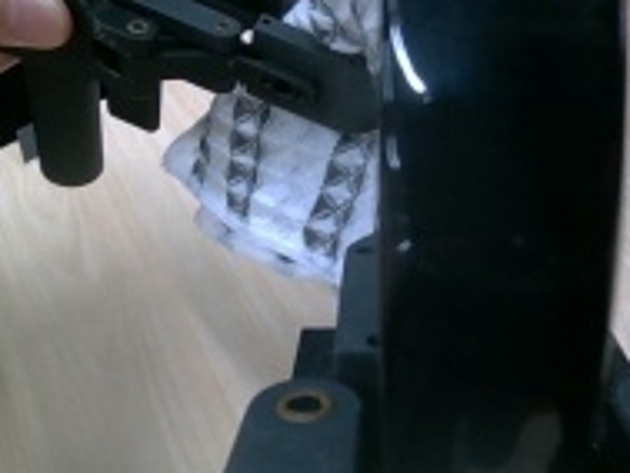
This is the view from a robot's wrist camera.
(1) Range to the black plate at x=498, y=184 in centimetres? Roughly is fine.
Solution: 6 centimeters.
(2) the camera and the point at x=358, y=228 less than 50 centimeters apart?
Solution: Yep.
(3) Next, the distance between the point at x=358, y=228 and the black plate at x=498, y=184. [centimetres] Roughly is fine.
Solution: 17 centimeters.
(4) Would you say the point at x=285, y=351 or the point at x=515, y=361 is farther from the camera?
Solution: The point at x=285, y=351.
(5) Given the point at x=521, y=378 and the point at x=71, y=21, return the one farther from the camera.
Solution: The point at x=71, y=21.
